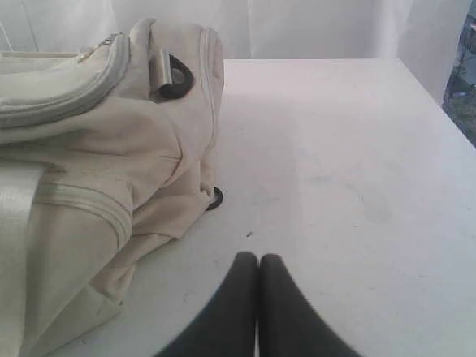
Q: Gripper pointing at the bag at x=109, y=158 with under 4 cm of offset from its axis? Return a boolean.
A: false
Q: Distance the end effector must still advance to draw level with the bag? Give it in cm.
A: 13.7 cm
